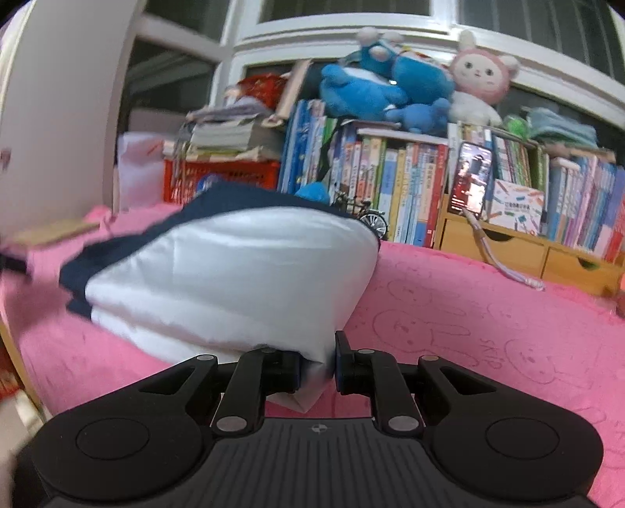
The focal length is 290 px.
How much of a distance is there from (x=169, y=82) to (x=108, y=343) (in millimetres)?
823

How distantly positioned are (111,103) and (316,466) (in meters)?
0.794

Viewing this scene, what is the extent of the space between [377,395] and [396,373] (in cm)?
1.4

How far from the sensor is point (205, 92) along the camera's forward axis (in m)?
0.793

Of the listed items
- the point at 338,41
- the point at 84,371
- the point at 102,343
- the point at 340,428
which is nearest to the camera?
the point at 340,428

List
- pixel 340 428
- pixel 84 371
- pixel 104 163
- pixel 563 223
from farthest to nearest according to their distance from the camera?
pixel 104 163
pixel 563 223
pixel 84 371
pixel 340 428

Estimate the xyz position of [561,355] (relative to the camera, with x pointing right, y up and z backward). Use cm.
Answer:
(26.1, -9.1, -22.6)

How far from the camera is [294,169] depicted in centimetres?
62.2

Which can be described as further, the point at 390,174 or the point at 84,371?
the point at 390,174

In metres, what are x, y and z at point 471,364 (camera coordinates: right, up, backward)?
(0.128, -0.078, -0.214)

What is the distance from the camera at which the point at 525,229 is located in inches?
19.07

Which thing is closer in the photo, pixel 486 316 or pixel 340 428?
pixel 340 428

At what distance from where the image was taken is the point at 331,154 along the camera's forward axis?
60.8cm

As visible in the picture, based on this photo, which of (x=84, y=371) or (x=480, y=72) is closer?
(x=84, y=371)

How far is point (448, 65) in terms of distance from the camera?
0.547 m

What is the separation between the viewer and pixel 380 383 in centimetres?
7.5

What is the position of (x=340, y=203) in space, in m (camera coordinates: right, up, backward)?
(0.047, 0.148, -0.635)

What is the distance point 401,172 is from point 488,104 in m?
0.304

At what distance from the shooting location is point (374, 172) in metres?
0.606

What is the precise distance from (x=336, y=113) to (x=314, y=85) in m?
0.092

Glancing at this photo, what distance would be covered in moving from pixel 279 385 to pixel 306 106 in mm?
624

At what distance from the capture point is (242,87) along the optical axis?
1.964 ft

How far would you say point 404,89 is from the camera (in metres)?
0.534
